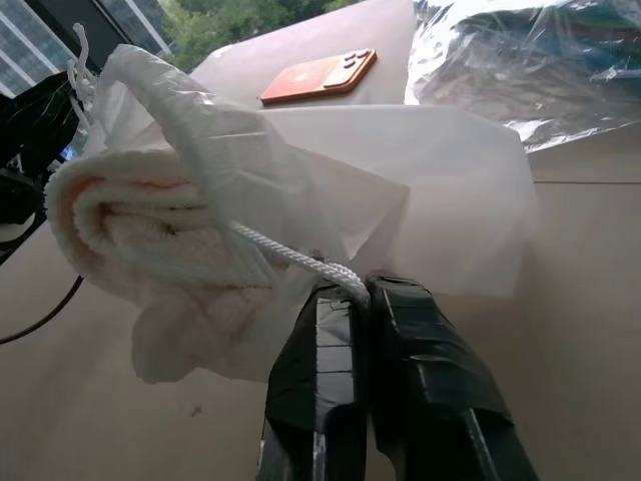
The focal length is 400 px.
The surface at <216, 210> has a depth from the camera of 9.8 centimeters.
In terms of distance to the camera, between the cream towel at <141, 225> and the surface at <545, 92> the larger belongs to the surface at <545, 92>.
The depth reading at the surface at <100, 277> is 13.8 centimeters.
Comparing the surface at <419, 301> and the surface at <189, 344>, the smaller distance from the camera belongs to the surface at <419, 301>.
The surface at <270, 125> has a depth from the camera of 11.3 centimeters.
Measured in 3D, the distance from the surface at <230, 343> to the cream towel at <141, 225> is 4.7 centimeters.
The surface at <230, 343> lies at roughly 12.0 centimeters from the camera.
